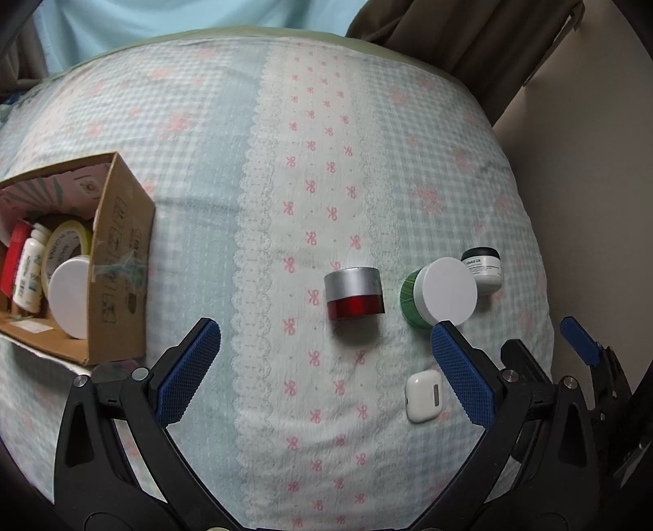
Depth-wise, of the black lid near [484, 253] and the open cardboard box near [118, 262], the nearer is the open cardboard box.
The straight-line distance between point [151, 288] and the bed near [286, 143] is 225 millimeters.
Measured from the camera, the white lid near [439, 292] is 213 millimeters away.
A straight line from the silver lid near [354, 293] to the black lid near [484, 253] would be 166 millimeters long.
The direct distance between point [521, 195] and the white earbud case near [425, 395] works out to 607 millimeters.
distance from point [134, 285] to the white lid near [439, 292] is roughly 283 millimeters
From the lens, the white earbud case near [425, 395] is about 215 millimeters away.
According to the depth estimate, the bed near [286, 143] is 285 millimeters from the camera.
